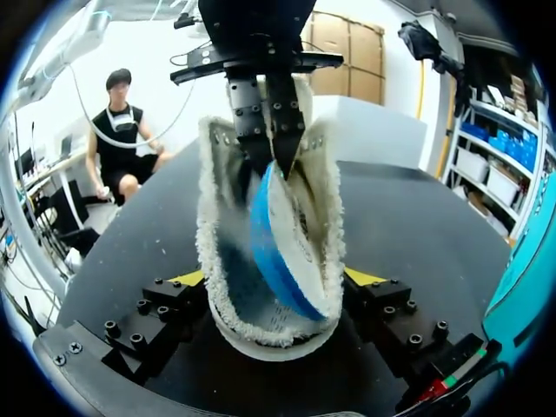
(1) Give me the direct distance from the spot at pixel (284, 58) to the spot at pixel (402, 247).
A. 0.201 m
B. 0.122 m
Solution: A. 0.201 m
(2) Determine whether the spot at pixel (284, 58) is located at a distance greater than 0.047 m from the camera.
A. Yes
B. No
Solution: A. Yes
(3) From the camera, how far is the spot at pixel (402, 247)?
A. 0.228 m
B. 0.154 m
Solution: B. 0.154 m
